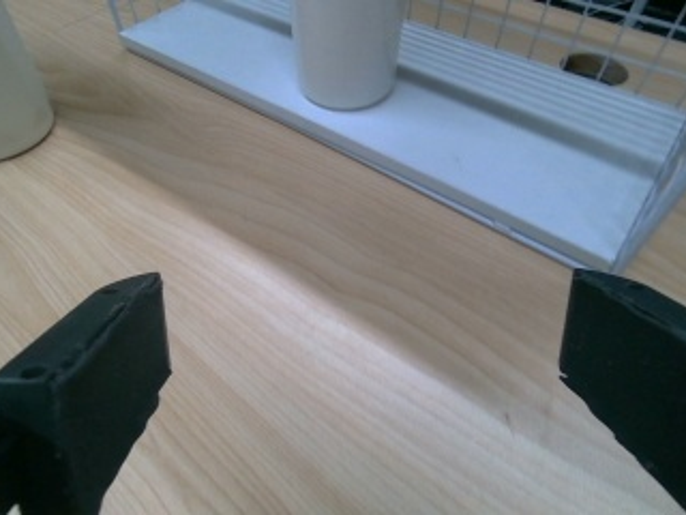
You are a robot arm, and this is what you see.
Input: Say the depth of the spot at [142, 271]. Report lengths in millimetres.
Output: Approximately 239 mm.
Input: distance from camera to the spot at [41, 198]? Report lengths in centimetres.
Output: Somewhere near 27.1 cm.
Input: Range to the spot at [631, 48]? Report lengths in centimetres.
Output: I'd estimate 38.2 cm.
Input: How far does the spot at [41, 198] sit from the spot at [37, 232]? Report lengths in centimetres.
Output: Close to 2.9 cm.
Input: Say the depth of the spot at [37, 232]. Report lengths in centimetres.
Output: Depth: 25.4 cm.
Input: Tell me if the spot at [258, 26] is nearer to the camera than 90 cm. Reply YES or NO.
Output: YES
